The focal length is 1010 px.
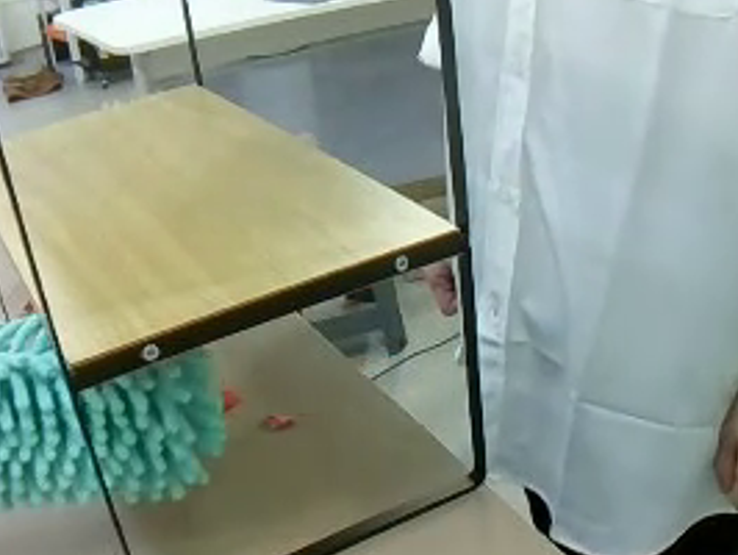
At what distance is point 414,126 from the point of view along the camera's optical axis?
373.3 centimetres

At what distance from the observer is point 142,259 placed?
511 millimetres

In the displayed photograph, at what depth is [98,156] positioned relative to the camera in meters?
0.676

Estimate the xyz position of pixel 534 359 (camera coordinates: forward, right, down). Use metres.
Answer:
(0.682, 0.114, 0.055)

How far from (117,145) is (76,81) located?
516.9cm

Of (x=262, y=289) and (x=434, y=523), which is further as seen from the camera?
(x=434, y=523)

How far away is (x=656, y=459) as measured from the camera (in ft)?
2.103

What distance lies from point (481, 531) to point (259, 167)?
10.10 inches

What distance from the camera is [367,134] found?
3.718 metres

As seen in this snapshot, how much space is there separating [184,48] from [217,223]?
1.520 m

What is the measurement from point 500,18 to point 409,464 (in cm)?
28.5

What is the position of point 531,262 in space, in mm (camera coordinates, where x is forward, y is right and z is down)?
(657, 107, -11)

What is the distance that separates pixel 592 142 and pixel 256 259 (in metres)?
0.230

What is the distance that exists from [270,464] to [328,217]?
0.172 meters

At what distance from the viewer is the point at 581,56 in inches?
23.26

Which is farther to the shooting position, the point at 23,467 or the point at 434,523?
the point at 434,523

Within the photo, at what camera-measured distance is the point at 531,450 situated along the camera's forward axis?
71.0cm

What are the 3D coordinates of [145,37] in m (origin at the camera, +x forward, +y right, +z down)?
(1.871, -0.429, -0.471)

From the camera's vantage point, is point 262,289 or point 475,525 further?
point 475,525

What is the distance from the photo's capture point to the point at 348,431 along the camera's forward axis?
63.2 centimetres

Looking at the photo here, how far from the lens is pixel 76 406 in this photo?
45.8 centimetres
